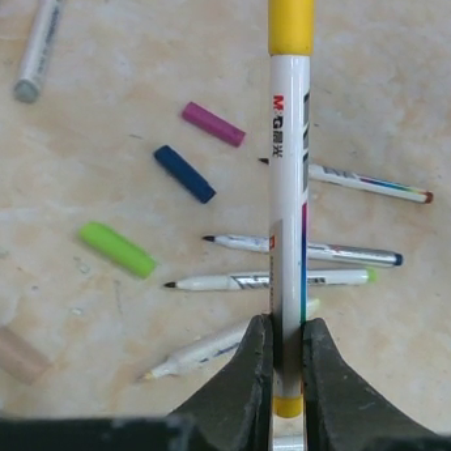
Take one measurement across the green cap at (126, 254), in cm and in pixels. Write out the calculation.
Real size ~ 4.2 cm
Edge pixels: (83, 226), (151, 271)
Size in the image = sqrt((151 - 83)**2 + (271 - 226)**2) = 82 px
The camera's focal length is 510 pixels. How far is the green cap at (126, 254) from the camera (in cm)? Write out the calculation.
Distance = focal length * real size / size in the image = 510 * 4.2 / 82 = 26.1 cm
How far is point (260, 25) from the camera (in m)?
0.394
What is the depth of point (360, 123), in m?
0.394
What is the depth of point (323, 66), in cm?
40.3
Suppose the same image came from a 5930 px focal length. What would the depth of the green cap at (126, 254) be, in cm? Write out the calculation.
Distance = focal length * real size / size in the image = 5930 * 4.2 / 82 = 303.7 cm
